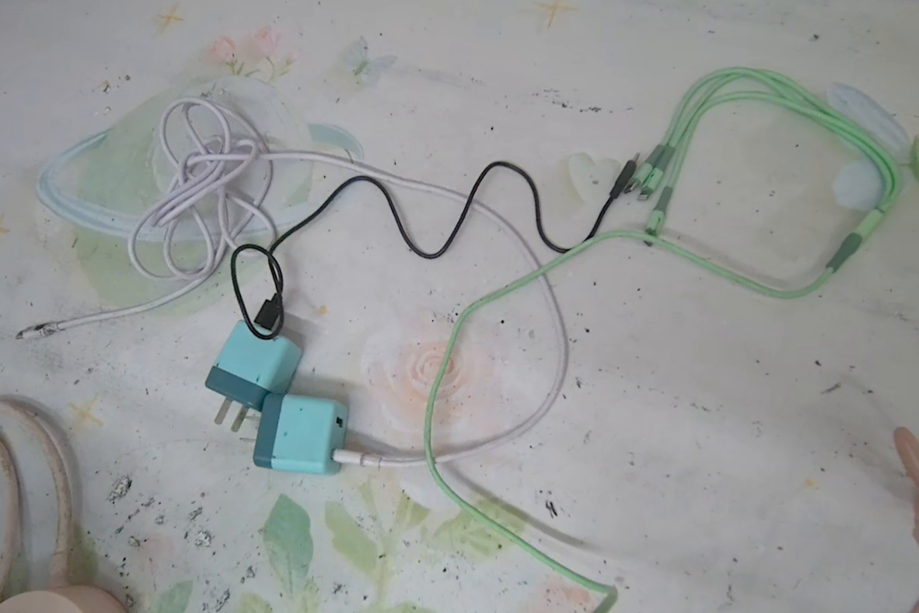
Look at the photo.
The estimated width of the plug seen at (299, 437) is 49 millimeters.
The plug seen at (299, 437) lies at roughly 298 millimeters from the camera.
